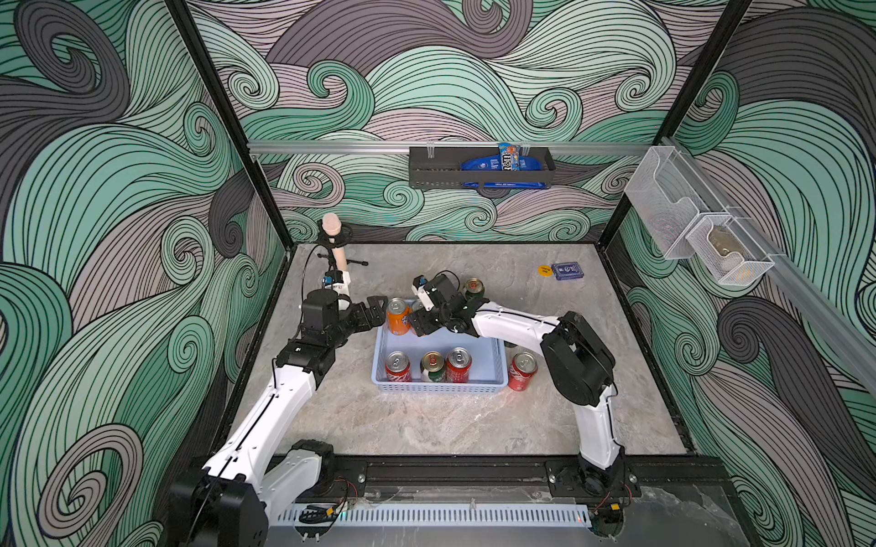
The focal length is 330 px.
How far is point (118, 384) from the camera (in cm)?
59.4
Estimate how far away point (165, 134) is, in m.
0.704
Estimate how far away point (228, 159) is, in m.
0.922
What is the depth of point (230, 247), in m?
0.927
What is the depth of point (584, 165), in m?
1.032
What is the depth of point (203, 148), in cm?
82.1
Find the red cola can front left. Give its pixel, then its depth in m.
(398, 364), 0.809 m
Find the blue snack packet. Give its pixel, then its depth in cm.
(510, 157), 91.9 cm
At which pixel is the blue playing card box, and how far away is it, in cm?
(570, 270), 113.3 cm
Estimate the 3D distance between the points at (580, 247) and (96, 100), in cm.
132.5
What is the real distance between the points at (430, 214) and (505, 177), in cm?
35.0
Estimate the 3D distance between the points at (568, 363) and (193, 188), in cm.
88.9
